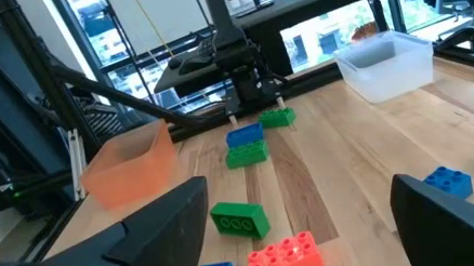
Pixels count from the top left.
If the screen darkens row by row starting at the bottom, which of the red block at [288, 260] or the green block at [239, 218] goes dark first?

the red block

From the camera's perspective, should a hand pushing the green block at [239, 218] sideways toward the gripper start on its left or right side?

left

